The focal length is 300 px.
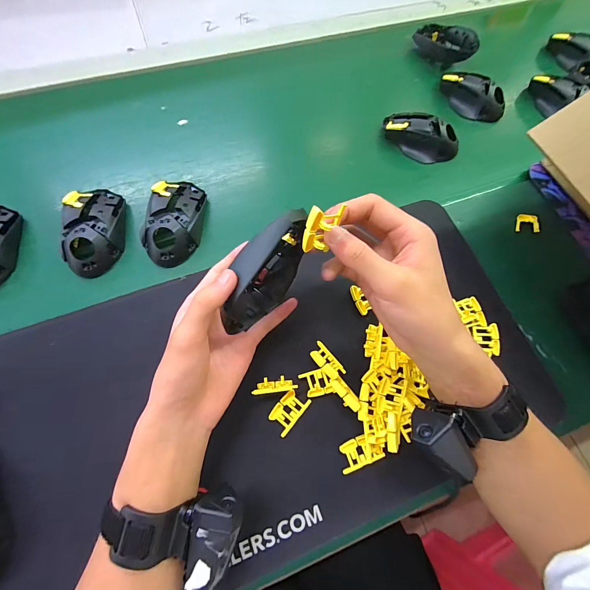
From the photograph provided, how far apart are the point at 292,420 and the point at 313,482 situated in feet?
0.20

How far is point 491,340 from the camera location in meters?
0.34

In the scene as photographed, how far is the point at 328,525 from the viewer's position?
27.7 centimetres

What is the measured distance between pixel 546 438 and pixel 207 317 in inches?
11.79

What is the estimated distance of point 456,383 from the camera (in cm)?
23.8

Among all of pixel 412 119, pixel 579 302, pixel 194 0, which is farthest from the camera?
pixel 194 0

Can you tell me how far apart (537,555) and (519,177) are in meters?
0.45

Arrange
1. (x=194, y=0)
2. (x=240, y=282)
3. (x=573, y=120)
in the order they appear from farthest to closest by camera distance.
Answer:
(x=194, y=0)
(x=573, y=120)
(x=240, y=282)

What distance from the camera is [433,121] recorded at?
0.43 meters

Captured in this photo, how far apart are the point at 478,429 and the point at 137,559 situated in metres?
0.28

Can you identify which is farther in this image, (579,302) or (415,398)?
(579,302)

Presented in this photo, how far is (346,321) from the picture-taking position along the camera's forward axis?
329 millimetres

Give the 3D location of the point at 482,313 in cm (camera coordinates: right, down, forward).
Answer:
(21.7, 2.1, 34.2)

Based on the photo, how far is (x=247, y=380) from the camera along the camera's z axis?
0.991ft

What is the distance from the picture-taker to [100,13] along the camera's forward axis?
0.62 meters

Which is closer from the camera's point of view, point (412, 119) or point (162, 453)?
point (162, 453)

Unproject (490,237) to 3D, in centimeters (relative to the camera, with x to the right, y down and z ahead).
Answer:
(25.9, -7.7, 39.2)

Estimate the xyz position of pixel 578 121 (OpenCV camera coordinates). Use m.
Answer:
(0.264, -0.161, 0.275)

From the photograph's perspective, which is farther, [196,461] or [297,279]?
[297,279]

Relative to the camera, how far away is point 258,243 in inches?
8.87

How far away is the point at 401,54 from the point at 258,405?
64.4 cm

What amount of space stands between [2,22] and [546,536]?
3.508 feet

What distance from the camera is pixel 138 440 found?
0.744ft
